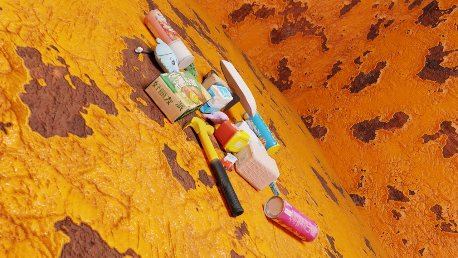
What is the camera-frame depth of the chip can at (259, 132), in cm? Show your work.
Opposite edges: (245, 112), (275, 153)
Physical size parallel to the image plane ≈ 21.5 cm
Size in the image = √((275 − 245)² + (153 − 112)²) = 51 px
Focal length ≈ 330 px
Distance = focal length × physical size ÷ size in the image = 330 × 21.5 ÷ 51 = 139.1 cm
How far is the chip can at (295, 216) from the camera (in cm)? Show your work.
Opposite edges: (266, 201), (317, 235)
Physical size parallel to the image plane ≈ 18.6 cm
Size in the image = √((317 − 266)² + (235 − 201)²) = 61 px
Distance = focal length × physical size ÷ size in the image = 330 × 18.6 ÷ 61 = 100.6 cm
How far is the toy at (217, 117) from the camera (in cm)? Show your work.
Opposite edges: (203, 115), (229, 119)
Physical size parallel to the image plane ≈ 8.6 cm
Size in the image = √((229 − 203)² + (119 − 115)²) = 26 px
Distance = focal length × physical size ÷ size in the image = 330 × 8.6 ÷ 26 = 109.2 cm
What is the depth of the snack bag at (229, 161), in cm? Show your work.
Opposite edges: (233, 155), (224, 168)
Physical size parallel to the image plane ≈ 4.7 cm
Size in the image = √((233 − 224)² + (168 − 155)²) = 16 px
Distance = focal length × physical size ÷ size in the image = 330 × 4.7 ÷ 16 = 96.9 cm
